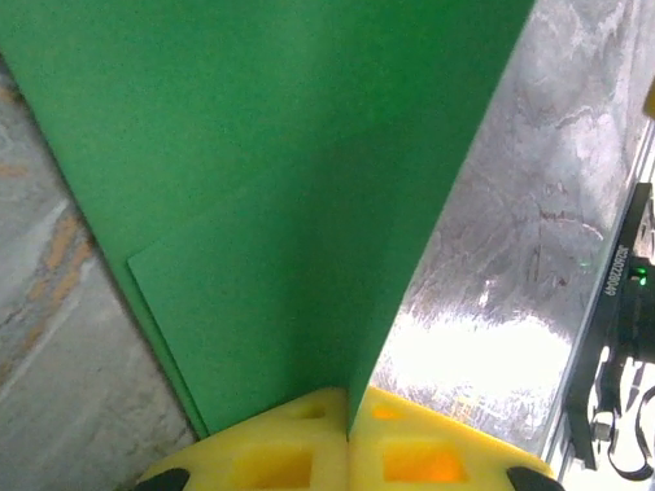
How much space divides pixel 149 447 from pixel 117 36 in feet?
0.183

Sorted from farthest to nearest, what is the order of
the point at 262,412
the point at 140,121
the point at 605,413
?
the point at 605,413
the point at 262,412
the point at 140,121

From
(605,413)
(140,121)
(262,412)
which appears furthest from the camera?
(605,413)

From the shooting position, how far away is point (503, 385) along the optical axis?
18.4cm

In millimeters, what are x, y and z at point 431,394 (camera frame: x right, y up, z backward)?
(28, -40, -139)

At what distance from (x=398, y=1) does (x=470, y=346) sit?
0.102 meters

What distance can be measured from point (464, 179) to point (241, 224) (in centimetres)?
8.2

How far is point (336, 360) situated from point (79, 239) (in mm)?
52

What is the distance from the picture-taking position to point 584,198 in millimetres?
248

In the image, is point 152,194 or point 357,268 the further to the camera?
point 357,268

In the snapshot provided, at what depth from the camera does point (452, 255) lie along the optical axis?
0.141 metres

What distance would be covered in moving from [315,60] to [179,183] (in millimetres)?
36

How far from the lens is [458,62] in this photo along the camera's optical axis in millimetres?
103

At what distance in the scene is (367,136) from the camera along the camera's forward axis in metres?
0.102

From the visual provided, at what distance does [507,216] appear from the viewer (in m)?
0.171

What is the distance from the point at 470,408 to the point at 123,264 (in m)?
0.128

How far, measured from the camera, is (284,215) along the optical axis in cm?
8.7

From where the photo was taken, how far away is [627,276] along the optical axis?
306 mm

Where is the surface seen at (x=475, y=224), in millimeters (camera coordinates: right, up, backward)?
(44, 6, -151)

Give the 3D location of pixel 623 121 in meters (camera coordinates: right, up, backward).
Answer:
(0.182, 0.077, -0.305)

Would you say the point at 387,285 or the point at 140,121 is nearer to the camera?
the point at 140,121

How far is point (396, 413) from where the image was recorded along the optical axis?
80 millimetres

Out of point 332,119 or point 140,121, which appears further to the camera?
point 332,119
